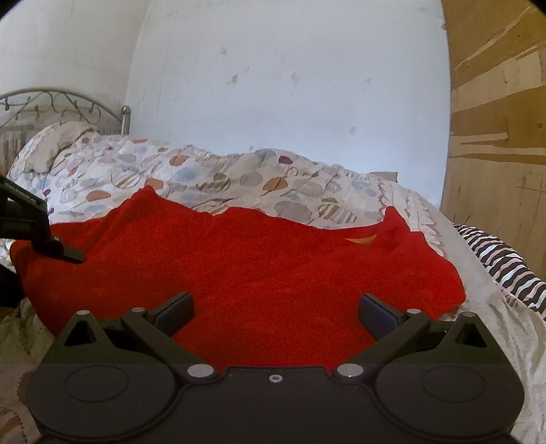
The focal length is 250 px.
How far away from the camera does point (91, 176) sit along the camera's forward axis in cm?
52.9

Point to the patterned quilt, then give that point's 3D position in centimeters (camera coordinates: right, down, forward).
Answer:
(205,178), at (-18.3, -14.7, 63.3)

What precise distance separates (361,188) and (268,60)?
1238 mm

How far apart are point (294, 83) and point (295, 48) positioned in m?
0.255

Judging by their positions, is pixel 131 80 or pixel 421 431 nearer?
pixel 421 431

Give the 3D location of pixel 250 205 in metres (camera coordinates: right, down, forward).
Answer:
(-0.047, -0.056, 0.470)

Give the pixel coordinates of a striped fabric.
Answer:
(505, 263)

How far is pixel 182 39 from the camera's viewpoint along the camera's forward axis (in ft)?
4.564

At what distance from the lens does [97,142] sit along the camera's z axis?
78.9cm

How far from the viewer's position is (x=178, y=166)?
2.074 feet

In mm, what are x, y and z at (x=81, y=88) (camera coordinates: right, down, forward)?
(-1320, -992, 1127)

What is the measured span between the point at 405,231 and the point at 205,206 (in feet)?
1.139

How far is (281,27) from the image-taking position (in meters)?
1.250

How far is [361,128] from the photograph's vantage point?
4.370 feet

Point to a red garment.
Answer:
[259,273]

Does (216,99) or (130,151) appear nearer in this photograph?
(130,151)

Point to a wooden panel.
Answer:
(498,102)

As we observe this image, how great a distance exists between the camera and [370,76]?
1.228 meters

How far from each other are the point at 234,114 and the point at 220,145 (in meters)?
0.222

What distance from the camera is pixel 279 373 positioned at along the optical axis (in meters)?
0.056

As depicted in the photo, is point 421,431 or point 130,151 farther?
point 130,151
